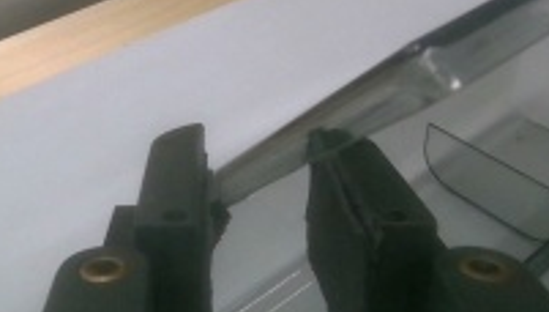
Question: From the camera's point of view, how much farther is the point at (271, 4) than the point at (247, 138)?
Answer: Approximately 9.5 centimeters.

Question: camera to the point at (4, 138) distance pls
Answer: Approximately 26.8 centimeters.

Question: Which of the point at (427, 310) or the point at (249, 97) is the shorter distance from the camera?
Answer: The point at (427, 310).

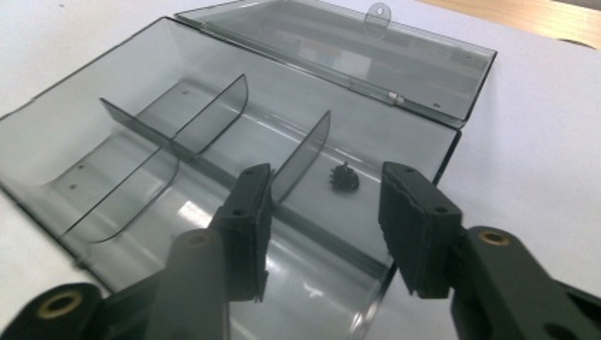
Question: From the camera's point of view, how much farther is the point at (40, 247) than the point at (234, 224)?
Answer: Approximately 8.4 centimeters.

Question: camera to the point at (26, 278) distance pls
Answer: Approximately 14.5 centimeters.

Question: Which of the point at (545, 259) or the point at (536, 24) is the shorter distance from the camera?
Answer: The point at (545, 259).

